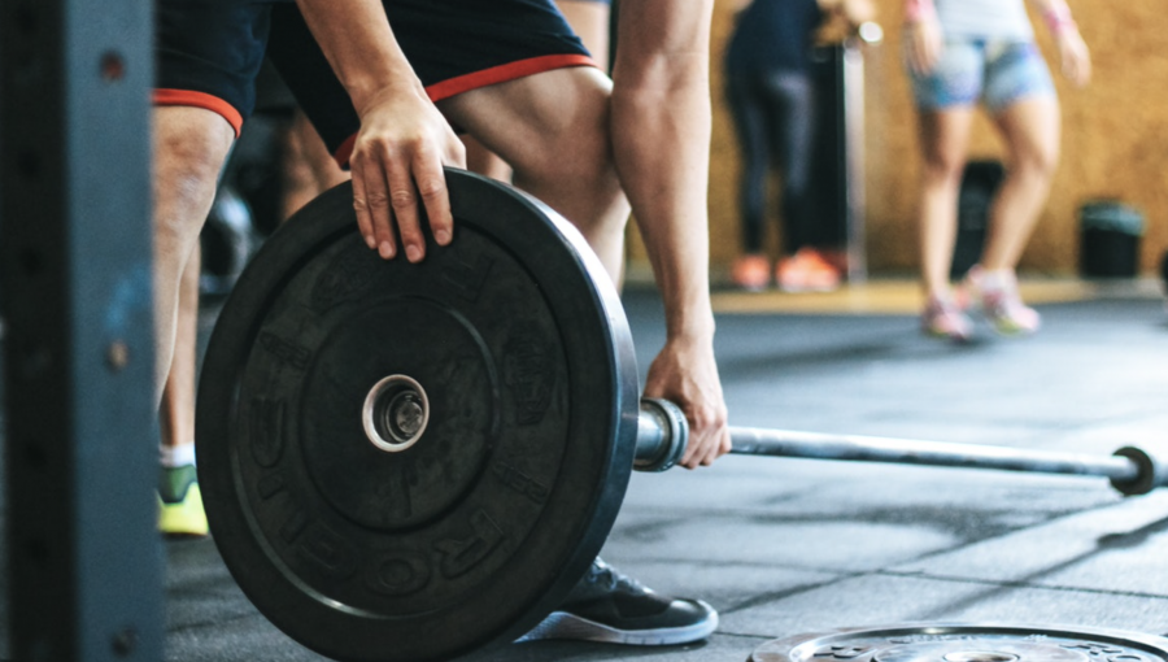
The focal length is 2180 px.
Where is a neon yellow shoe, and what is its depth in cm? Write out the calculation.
Pixel: (181, 502)
Opposite edges: (175, 467), (186, 536)
Span in pixels = sqrt((186 - 175)^2 + (536 - 467)^2) = 70 px
Actual span ≈ 8.5 cm
Distance from the camera = focal length * actual span / span in pixels = 2180 * 8.5 / 70 = 264.7 cm
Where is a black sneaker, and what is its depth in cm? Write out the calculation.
Pixel: (626, 613)
Opposite edges: (519, 639), (717, 618)
Span in pixels = sqrt((717 - 519)^2 + (639 - 618)^2) = 199 px
Actual span ≈ 20.2 cm
Distance from the camera = focal length * actual span / span in pixels = 2180 * 20.2 / 199 = 221.3 cm
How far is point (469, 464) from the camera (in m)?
1.930
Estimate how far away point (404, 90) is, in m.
2.027
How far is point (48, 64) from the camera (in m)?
1.506
